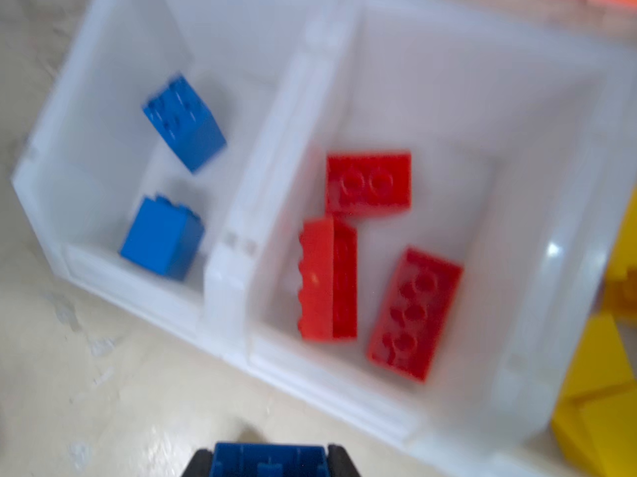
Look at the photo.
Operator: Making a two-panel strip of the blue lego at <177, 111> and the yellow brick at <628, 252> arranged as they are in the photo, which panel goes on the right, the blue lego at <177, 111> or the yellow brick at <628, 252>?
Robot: The yellow brick
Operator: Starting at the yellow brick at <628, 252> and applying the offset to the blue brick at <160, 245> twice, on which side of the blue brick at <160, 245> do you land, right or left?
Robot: Left
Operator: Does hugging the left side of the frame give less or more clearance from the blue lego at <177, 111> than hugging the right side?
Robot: Less
